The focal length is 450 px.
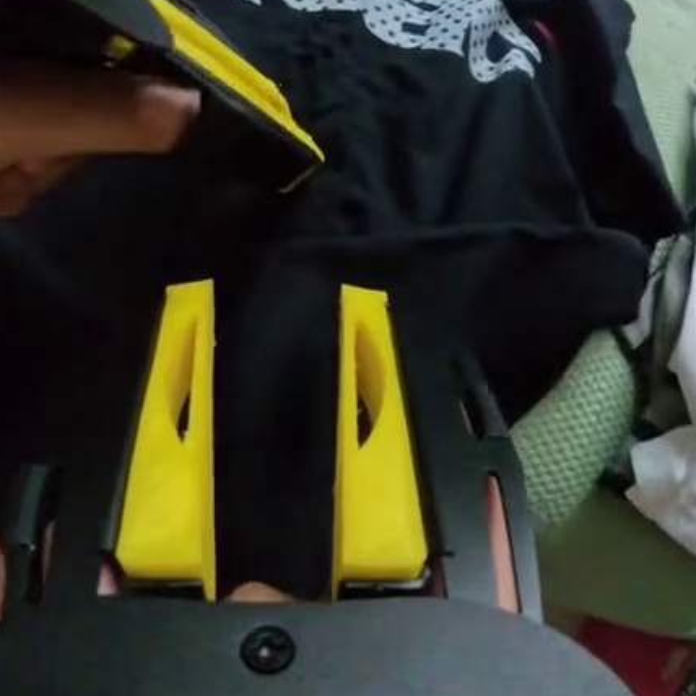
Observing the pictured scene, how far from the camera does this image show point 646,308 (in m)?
0.29

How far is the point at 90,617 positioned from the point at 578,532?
328 millimetres

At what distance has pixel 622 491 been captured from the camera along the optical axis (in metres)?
0.26

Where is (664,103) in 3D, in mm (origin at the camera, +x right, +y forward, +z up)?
(314, 341, 221)

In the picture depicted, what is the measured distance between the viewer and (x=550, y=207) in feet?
0.90

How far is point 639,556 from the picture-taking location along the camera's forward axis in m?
0.30

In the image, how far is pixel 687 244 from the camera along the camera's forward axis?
0.943ft

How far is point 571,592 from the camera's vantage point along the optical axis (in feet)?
1.10

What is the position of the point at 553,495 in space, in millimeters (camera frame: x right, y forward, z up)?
(139, 284, -99)

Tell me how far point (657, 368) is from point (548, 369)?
87 millimetres

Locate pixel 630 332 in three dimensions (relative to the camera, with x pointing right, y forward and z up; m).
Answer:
(0.200, 0.290, 0.007)

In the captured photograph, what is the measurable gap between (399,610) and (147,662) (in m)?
0.03

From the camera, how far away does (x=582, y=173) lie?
0.29 m

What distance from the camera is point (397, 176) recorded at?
25.1cm

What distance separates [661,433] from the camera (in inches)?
10.07
